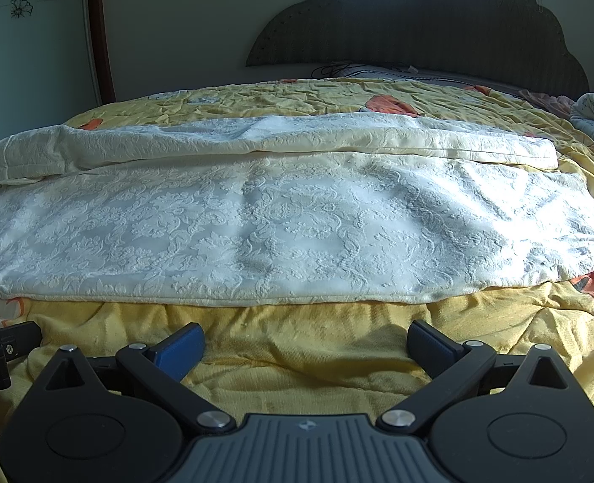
Along the viewing direction, how far away is pixel (347, 42)?
116.4 centimeters.

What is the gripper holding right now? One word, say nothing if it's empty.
Nothing

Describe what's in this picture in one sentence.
A two-jaw gripper faces a bed with a yellow patterned cover, a folded white floral-textured cloth lying across it, and a dark curved headboard behind.

Who's farther from the camera here, pixel (181, 480) or pixel (152, 74)?
Pixel (152, 74).

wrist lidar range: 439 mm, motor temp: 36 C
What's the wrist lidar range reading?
The wrist lidar reads 439 mm.

What is the distance between the camera and the dark scalloped headboard at (415, 25)?
109.2 centimeters.

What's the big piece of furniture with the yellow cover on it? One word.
Bed

depth from camera for pixel (131, 138)
26.0 centimeters.

